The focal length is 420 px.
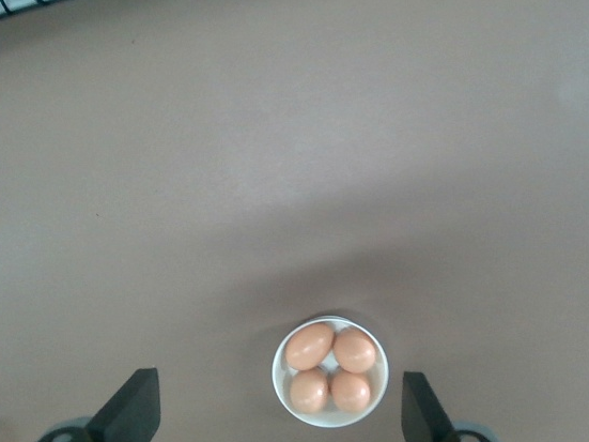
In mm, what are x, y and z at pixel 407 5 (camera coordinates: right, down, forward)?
(118, -224, 428)

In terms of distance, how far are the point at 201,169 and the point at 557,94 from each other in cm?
38.9

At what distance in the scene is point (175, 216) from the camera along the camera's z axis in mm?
463

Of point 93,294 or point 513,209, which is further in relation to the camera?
point 93,294

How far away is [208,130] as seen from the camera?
452 millimetres

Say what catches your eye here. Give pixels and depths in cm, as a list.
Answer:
- bowl (331, 416): 43.1 cm

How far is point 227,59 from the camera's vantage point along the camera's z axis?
444mm

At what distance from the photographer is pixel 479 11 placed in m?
0.42

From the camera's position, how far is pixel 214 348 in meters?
0.47

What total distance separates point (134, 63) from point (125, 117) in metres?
0.06

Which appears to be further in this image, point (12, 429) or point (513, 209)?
point (12, 429)

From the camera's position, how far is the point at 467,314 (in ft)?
1.49

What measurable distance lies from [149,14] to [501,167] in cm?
40.9

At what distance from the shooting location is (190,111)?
1.481 feet

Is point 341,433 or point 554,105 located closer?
point 554,105

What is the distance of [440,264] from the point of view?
450mm

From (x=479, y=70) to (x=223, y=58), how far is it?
27.0cm

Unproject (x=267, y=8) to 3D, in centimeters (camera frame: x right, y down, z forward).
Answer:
(-2.8, -22.2, 43.7)
